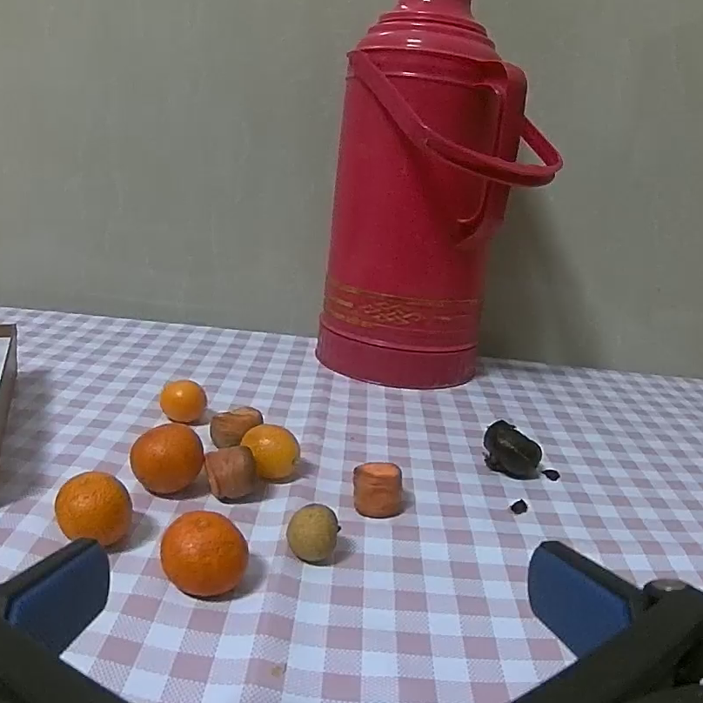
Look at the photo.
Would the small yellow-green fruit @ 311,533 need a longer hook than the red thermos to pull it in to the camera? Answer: no
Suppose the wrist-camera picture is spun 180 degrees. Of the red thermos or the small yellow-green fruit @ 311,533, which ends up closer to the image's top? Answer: the small yellow-green fruit
